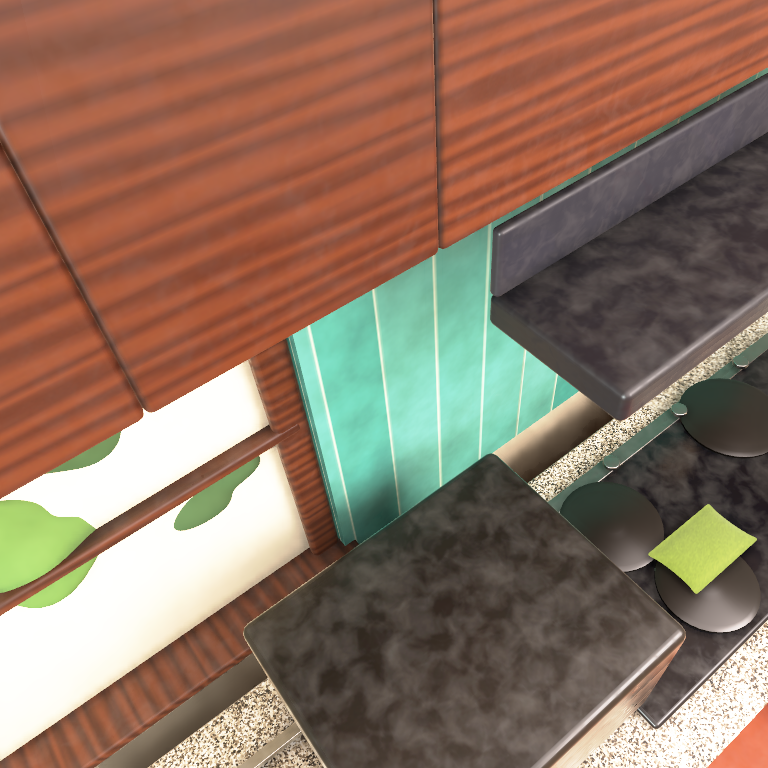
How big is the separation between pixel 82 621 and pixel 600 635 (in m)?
0.929

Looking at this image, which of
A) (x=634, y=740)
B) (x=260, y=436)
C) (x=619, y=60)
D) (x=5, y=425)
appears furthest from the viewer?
(x=634, y=740)

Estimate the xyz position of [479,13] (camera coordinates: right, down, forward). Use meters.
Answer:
(0.094, -0.364, 0.699)

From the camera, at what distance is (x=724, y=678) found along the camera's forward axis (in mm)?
1471

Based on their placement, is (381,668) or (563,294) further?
(381,668)

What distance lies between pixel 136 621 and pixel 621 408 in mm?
1045

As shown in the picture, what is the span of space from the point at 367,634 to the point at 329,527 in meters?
0.412

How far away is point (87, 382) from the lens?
673 millimetres

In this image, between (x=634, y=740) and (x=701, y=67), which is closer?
(x=701, y=67)

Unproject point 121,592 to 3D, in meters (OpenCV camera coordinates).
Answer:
(-0.493, 0.392, 1.338)

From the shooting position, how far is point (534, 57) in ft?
2.565

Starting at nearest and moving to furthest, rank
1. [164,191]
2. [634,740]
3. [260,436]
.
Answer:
[164,191] → [260,436] → [634,740]

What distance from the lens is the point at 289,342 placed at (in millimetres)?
1171

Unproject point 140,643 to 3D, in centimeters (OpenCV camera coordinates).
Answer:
(-50.5, 53.9, 147.8)

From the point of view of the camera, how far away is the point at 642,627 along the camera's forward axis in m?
1.195

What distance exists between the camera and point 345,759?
1099mm

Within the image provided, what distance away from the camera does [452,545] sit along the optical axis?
1.319m

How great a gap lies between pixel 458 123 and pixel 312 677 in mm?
896

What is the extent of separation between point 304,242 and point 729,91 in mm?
1228

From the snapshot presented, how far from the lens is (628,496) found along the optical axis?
172.6cm

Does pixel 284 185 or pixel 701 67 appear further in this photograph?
pixel 701 67

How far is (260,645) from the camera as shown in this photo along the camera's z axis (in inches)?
48.26

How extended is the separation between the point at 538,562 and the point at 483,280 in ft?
1.756
